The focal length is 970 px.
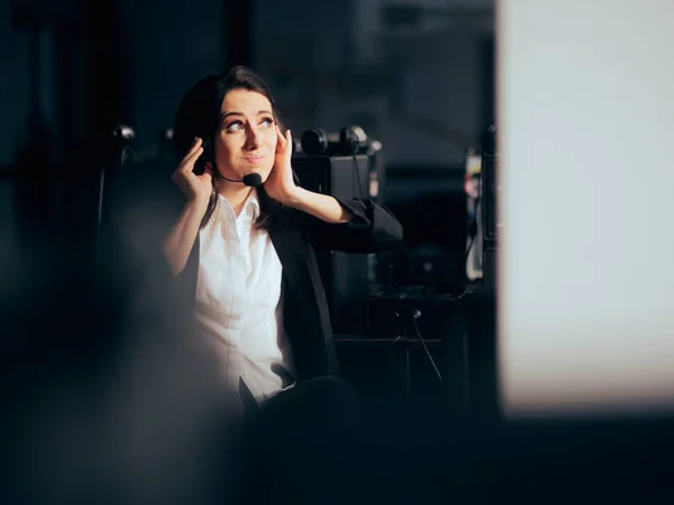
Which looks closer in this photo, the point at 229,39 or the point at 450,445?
the point at 450,445

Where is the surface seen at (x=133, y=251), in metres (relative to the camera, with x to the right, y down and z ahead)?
(-0.44, 0.00, 2.09)

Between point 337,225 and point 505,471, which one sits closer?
point 337,225

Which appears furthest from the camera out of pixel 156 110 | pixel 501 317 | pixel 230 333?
pixel 156 110

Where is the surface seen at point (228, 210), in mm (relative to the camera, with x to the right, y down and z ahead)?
(-233, -91, 2079)

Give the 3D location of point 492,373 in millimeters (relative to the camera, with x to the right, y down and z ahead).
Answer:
(411, 319, 2555)

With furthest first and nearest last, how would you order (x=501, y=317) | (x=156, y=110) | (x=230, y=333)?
(x=156, y=110), (x=501, y=317), (x=230, y=333)

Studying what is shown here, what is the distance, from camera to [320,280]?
216 centimetres

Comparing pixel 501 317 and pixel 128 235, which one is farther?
pixel 501 317

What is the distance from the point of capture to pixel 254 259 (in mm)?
2092

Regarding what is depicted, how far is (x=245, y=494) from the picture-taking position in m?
2.18

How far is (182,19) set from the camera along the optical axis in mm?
4335

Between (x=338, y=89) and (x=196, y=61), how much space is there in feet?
3.73

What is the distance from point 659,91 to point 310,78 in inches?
117

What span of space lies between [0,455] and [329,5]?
133 inches

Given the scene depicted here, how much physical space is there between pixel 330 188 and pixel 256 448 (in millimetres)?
633

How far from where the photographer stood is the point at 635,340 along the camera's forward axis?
254 cm

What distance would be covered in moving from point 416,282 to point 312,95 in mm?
2746

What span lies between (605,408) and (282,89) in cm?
284

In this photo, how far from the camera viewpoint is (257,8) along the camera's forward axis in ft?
16.4

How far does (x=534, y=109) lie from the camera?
249 cm

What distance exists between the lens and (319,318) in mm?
2108

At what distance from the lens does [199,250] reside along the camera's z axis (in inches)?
81.5
